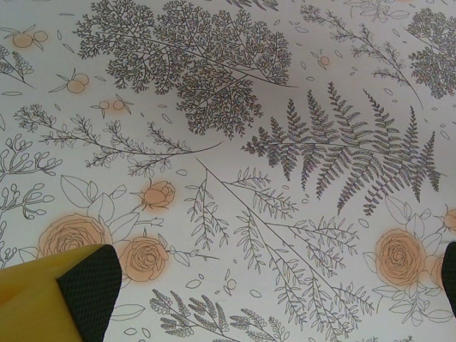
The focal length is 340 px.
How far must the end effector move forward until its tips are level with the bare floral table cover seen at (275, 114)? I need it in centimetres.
16.2
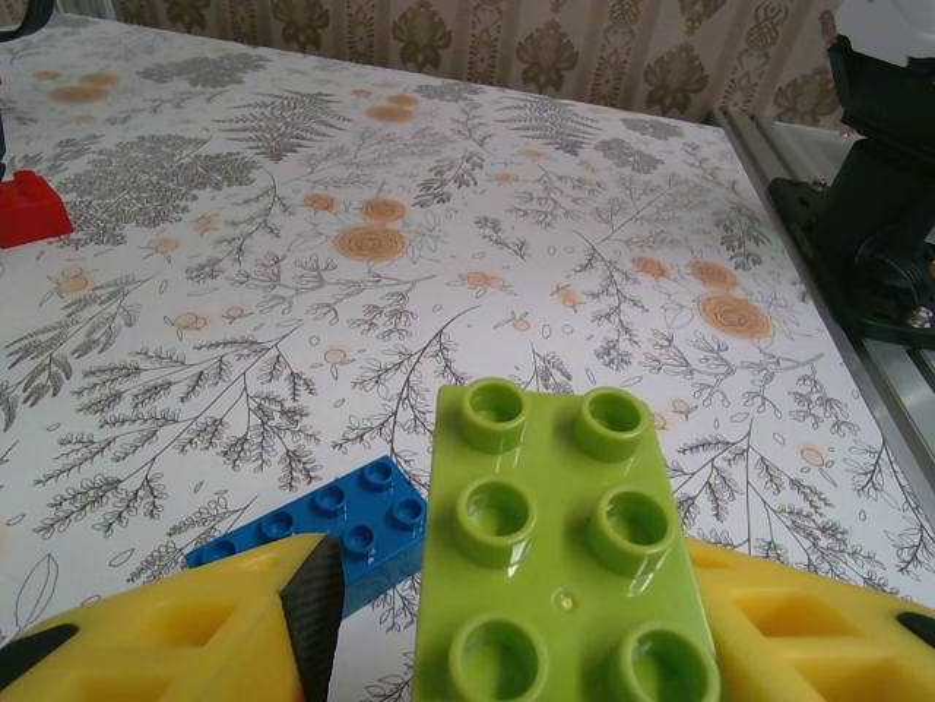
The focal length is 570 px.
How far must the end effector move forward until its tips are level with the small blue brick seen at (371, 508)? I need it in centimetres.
6.1
